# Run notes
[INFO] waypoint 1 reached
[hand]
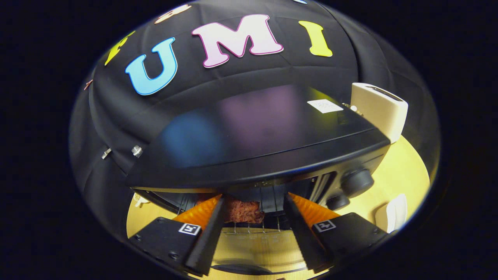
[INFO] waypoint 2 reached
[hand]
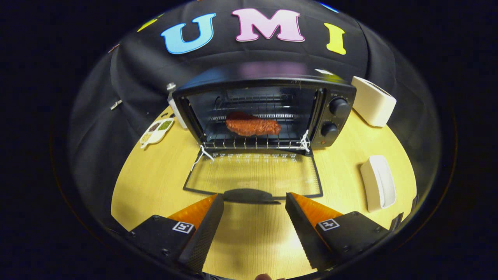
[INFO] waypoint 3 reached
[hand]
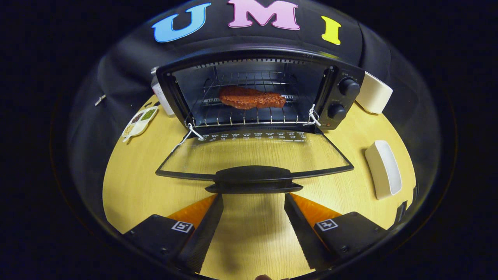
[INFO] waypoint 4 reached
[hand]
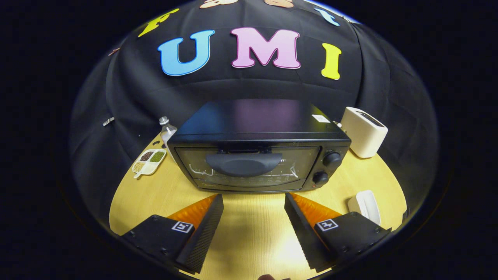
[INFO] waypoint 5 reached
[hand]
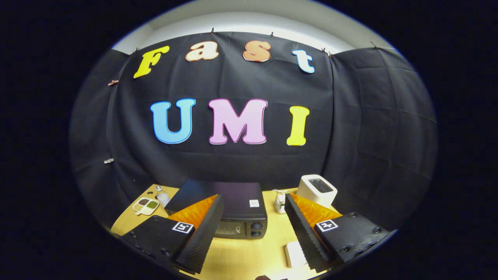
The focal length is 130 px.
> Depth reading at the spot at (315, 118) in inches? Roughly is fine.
That's 34 in.
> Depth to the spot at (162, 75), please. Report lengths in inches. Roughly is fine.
Its depth is about 24 in.
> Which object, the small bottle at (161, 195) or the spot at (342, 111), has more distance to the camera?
The more distant is the spot at (342, 111).
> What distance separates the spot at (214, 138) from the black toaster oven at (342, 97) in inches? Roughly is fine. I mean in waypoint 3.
Just about 10 in.
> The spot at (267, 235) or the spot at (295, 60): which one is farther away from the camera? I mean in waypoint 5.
The spot at (295, 60), I'd say.
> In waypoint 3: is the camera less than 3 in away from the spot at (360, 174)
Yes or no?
No
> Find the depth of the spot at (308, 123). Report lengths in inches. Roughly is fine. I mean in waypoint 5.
Depth: 34 in.
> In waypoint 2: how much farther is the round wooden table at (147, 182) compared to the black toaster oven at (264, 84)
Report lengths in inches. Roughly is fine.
The round wooden table at (147, 182) is 4 in farther back.
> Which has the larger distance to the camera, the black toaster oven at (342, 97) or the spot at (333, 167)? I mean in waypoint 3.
the spot at (333, 167)
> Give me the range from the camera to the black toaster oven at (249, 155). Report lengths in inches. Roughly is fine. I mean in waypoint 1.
Approximately 4 in.
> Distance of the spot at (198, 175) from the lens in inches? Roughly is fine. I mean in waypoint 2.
11 in.
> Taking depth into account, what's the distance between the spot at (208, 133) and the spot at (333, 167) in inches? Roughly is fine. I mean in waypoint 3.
Looks like 10 in.
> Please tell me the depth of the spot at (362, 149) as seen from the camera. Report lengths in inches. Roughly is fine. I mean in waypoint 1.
Estimated at 3 in.
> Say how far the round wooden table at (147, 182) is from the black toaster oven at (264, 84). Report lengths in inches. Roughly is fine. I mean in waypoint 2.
16 in or so.
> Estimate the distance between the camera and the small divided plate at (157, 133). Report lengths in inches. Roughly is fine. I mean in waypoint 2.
The small divided plate at (157, 133) sits about 16 in away.
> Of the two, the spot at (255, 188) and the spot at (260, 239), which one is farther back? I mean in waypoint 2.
The spot at (255, 188) lies farther out.
